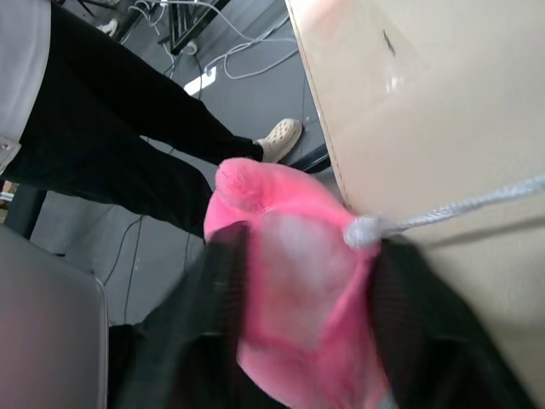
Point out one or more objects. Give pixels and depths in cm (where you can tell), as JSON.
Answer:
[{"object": "fluffy pink plush toy", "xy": [293, 315], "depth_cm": 8.5}, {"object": "thin grey-white cord", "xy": [478, 204]}]

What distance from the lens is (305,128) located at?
37.78 inches

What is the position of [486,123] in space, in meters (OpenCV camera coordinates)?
(0.061, -0.023, 0.092)

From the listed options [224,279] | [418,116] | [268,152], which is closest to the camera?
[224,279]

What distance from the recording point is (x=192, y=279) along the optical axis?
3.00 inches

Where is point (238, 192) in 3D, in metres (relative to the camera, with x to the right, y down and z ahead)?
(-0.010, -0.003, 0.104)

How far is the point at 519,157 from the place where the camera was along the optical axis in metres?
0.08

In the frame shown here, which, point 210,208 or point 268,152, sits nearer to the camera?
point 210,208

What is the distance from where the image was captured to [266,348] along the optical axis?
0.08 m

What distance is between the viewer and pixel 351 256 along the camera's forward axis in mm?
88

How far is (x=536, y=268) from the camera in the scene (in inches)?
2.98

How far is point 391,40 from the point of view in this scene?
12.1 centimetres

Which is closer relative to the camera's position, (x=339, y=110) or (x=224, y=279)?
(x=224, y=279)

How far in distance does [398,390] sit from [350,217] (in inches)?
1.72

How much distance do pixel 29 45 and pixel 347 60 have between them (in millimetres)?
583

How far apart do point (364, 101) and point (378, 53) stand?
20 millimetres

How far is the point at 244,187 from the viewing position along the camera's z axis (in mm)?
104

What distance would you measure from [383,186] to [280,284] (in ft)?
0.15
